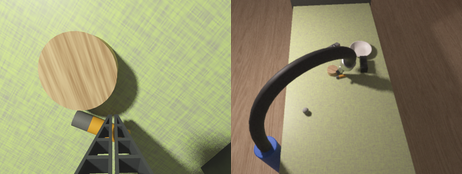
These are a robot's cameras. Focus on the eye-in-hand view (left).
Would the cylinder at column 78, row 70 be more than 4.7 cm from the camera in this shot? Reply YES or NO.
YES
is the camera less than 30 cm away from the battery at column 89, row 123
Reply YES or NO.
YES
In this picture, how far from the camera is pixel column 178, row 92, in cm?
Its depth is about 12.8 cm.
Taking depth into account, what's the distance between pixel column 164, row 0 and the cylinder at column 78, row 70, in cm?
~8.1 cm
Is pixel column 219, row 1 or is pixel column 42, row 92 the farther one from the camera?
That's pixel column 42, row 92.
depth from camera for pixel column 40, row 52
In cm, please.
Roughly 12.4 cm from the viewpoint.
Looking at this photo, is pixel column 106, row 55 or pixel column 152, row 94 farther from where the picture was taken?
Pixel column 152, row 94 is deeper.
